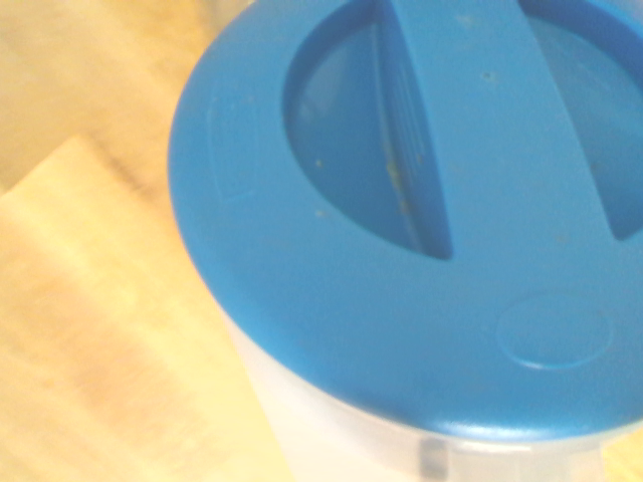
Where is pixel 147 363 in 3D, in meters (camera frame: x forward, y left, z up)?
(0.354, 0.101, -0.074)

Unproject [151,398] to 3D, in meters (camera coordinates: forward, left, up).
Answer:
(0.359, 0.100, -0.096)

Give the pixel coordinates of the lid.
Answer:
(402, 230)

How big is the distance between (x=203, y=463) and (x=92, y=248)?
14.7cm

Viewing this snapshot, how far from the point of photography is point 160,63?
12.76 inches

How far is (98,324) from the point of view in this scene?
1.135 feet

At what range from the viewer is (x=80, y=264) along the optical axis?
338 mm

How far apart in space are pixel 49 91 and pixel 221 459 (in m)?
0.23

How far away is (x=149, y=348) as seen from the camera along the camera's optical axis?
35.2 centimetres

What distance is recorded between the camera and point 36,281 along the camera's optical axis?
33.8cm

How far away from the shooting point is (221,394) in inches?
14.36

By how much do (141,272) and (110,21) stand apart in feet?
0.44

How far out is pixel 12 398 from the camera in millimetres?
350

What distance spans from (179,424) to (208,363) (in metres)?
0.04

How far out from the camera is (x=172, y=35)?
0.32 metres
